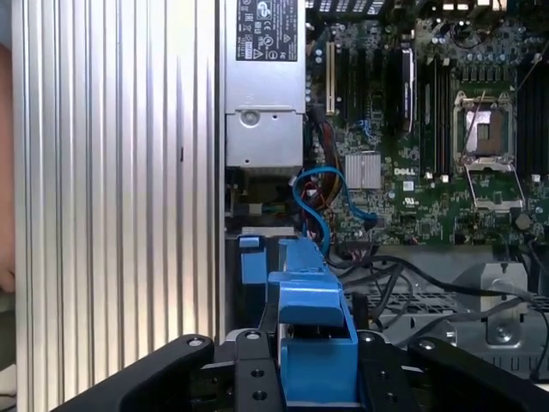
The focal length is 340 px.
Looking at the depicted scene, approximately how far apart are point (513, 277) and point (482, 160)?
0.152 meters

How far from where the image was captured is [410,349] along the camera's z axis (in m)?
0.116

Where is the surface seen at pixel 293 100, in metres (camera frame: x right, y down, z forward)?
(0.016, -0.089, 0.276)

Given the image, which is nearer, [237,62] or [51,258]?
[237,62]

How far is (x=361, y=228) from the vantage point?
0.426 metres

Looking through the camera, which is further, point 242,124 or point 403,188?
point 403,188

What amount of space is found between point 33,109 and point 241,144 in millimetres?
330

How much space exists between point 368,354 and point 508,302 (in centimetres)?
28.4

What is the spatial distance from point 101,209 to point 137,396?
39.5 cm

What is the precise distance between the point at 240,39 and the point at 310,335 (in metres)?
0.244

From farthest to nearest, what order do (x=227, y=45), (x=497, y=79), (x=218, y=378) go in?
(x=497, y=79) > (x=227, y=45) > (x=218, y=378)

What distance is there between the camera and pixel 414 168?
1.398 feet

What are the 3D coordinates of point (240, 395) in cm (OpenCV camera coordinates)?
(-0.8, 4.7, 8.5)

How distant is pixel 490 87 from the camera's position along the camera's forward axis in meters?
0.424

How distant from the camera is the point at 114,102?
433 mm

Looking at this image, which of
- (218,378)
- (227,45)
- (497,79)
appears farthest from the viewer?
(497,79)

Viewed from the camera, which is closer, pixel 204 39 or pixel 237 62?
pixel 237 62

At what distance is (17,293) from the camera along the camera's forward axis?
43.5cm

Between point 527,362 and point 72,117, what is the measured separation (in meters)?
0.598

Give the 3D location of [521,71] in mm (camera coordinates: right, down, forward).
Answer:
(313, -175, 423)

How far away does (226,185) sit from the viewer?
300 millimetres

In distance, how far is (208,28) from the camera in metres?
0.438

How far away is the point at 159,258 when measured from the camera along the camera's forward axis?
437 mm
